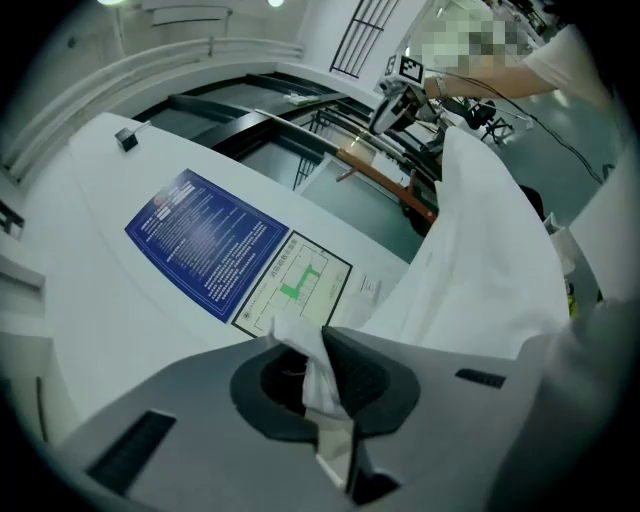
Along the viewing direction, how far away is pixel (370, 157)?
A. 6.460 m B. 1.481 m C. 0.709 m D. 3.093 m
B
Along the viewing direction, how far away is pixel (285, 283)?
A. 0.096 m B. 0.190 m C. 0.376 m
C
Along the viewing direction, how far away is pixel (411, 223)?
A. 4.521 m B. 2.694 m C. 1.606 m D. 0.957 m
D
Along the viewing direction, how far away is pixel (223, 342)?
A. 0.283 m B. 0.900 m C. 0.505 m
A
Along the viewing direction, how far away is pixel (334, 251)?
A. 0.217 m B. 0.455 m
B
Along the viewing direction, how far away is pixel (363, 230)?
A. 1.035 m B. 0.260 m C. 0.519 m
A
